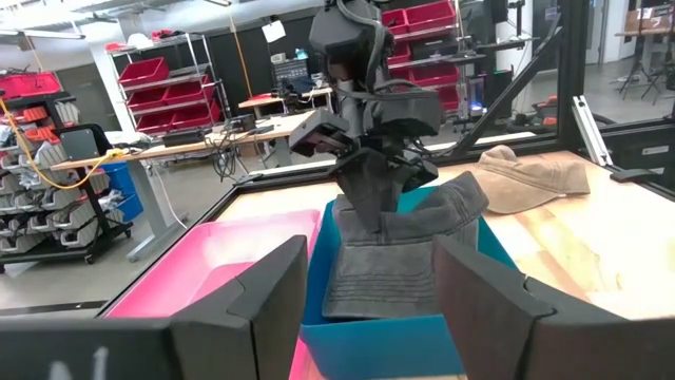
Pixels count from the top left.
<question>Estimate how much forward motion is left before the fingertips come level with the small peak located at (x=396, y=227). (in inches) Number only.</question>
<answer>8.0</answer>
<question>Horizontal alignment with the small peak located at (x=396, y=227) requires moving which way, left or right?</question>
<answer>right</answer>
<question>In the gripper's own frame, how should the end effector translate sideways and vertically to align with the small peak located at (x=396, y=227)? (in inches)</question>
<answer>1.7 to the right / 3.5 down</answer>
